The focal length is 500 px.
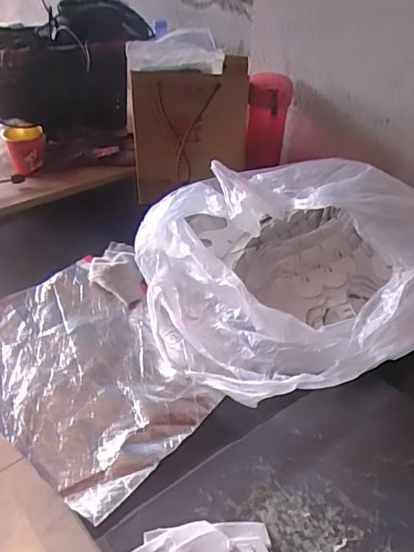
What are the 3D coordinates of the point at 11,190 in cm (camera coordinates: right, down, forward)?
(-33.1, -14.5, 83.9)

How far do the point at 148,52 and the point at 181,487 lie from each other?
560mm

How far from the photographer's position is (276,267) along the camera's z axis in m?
0.60

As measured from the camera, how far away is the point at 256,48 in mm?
917

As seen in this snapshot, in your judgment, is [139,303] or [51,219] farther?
[51,219]

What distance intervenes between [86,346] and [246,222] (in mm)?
237

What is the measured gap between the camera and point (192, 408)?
0.49 m

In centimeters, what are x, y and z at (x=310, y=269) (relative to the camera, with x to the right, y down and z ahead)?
(12.7, -0.8, 60.7)

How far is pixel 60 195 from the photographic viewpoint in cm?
84.8

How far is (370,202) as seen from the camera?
510mm

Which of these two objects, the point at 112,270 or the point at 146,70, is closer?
the point at 112,270

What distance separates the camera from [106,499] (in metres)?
0.41

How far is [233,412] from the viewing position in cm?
49.8

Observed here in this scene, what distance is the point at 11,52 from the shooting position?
0.88 meters

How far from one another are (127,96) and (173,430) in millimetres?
769

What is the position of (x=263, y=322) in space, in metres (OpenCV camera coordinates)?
(0.059, 0.049, 0.517)

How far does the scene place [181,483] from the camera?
424 mm

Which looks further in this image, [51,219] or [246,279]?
[51,219]

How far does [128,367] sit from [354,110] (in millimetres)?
529

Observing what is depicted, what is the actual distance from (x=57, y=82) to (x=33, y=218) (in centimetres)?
35.3

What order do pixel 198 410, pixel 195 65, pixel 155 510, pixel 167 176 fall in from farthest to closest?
pixel 167 176, pixel 195 65, pixel 198 410, pixel 155 510

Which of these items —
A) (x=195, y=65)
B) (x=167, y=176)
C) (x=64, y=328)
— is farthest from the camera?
(x=167, y=176)

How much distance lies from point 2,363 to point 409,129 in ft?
2.02
